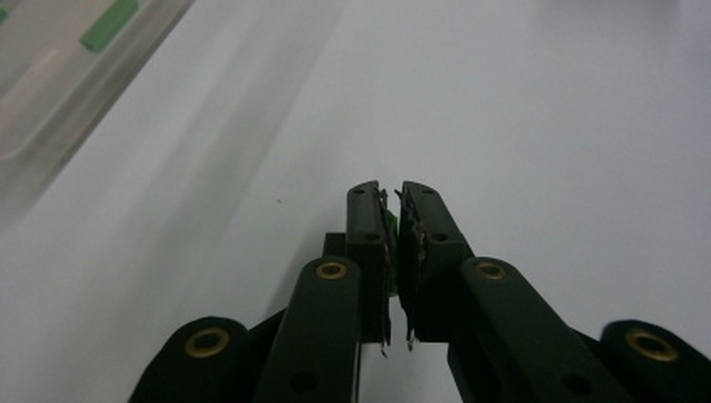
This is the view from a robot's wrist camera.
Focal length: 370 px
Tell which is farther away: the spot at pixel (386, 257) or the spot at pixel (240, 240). the spot at pixel (240, 240)
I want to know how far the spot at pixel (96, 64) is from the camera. 150 millimeters
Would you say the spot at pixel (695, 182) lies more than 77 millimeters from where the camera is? yes
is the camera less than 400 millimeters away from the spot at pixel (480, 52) yes
